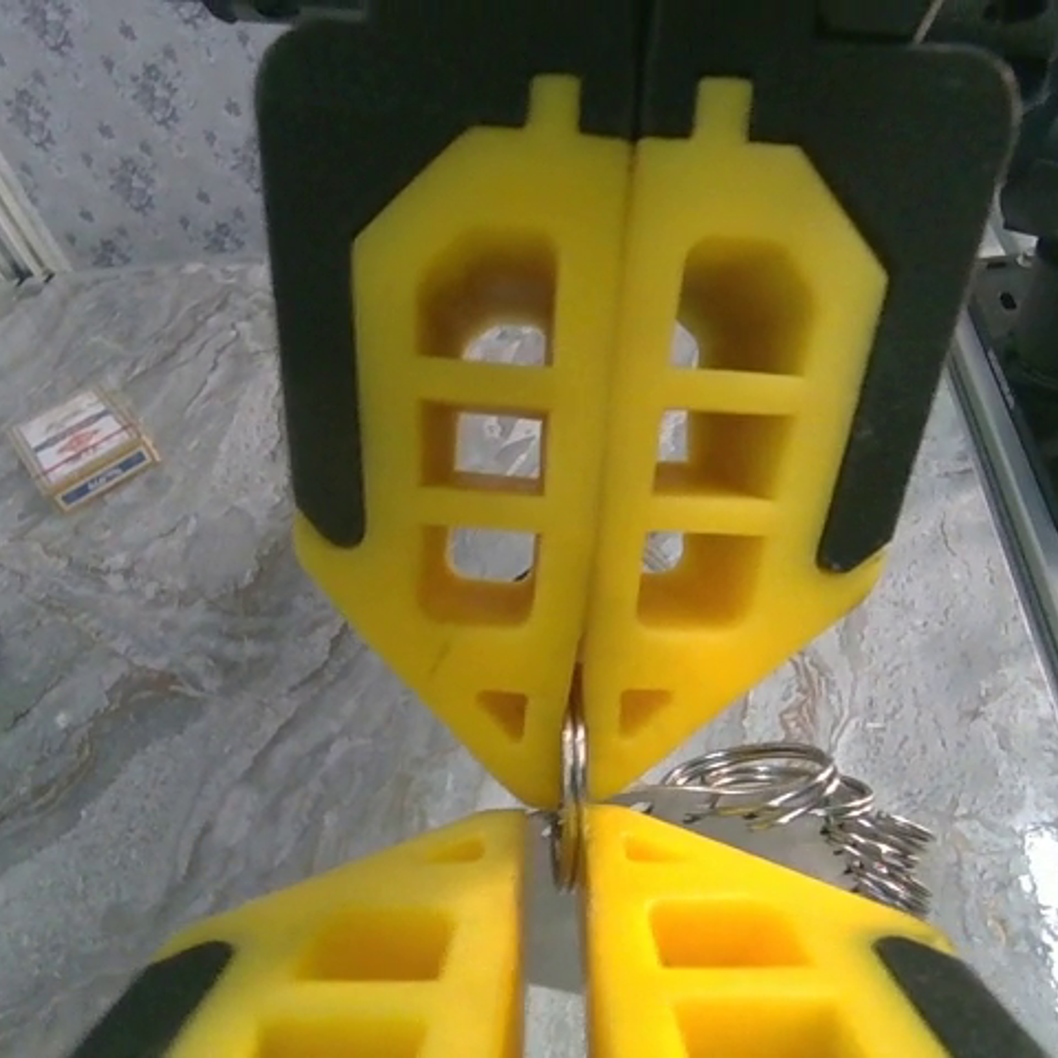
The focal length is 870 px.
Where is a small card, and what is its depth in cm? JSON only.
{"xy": [80, 446], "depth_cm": 47.7}
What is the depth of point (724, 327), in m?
0.078
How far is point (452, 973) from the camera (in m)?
0.061
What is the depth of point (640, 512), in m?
0.071
